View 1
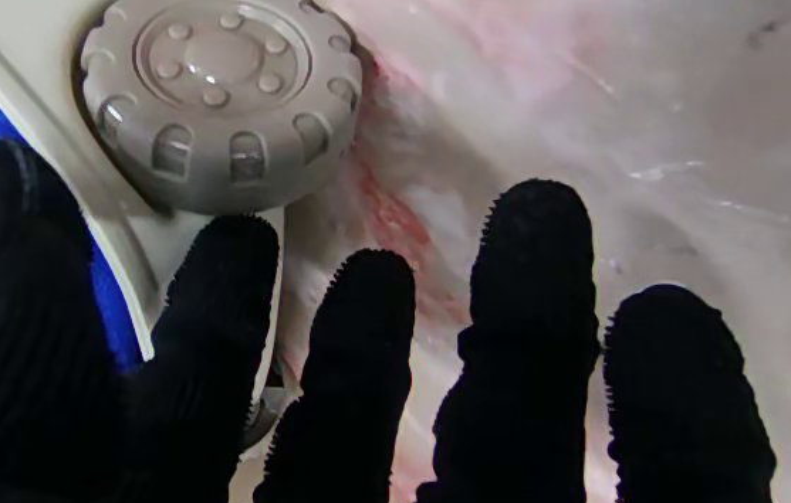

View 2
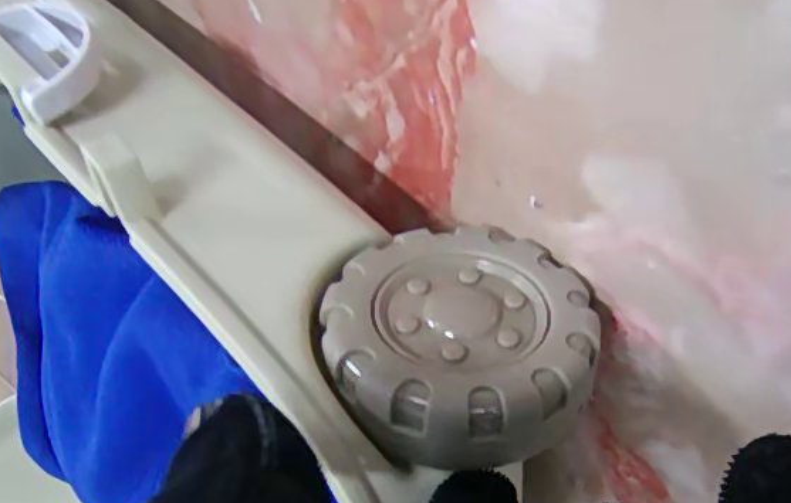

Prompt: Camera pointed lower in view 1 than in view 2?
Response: yes

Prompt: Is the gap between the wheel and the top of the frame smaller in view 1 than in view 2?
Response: yes

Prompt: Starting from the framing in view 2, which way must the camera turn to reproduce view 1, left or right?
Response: right

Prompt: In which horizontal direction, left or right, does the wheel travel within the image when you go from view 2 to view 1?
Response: left

